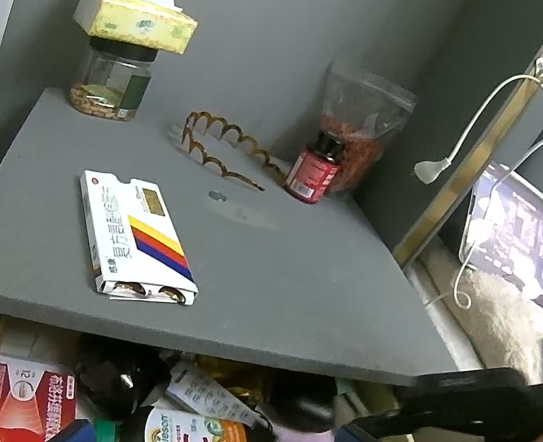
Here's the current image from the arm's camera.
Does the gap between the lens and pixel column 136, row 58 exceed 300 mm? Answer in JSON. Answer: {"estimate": true}
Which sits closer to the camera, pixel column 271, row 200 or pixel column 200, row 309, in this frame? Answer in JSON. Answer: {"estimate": "pixel column 200, row 309"}
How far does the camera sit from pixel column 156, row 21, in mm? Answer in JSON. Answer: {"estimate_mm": 504}
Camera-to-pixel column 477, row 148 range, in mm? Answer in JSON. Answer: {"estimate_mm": 615}
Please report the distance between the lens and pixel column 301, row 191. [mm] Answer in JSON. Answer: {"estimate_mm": 629}
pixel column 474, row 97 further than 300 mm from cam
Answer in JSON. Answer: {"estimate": true}
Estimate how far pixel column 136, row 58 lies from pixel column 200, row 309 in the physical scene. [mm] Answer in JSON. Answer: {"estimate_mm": 357}
